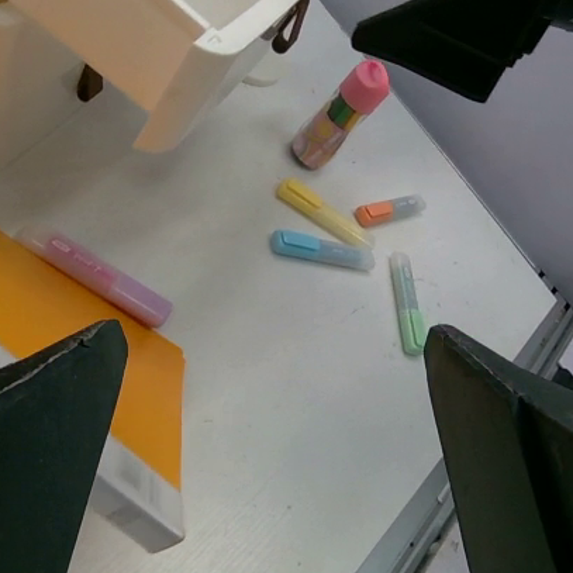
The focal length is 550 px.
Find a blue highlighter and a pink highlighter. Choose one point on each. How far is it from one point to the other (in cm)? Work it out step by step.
Blue highlighter: at (294, 245), depth ≈ 52.0 cm
Pink highlighter: at (51, 245), depth ≈ 39.4 cm
Gap in the image plane ≈ 17.5 cm
Depth gap = 52.0 - 39.4 = 12.6 cm
Straight-line distance = sqrt(gap in the image plane^2 + depth gap^2) = sqrt(17.5^2 + 12.6^2) = 21.6 cm
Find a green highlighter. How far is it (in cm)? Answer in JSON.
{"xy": [413, 331], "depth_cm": 56.1}
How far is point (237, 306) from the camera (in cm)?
47.0
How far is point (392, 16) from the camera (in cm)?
28.3
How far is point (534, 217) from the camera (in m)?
0.818
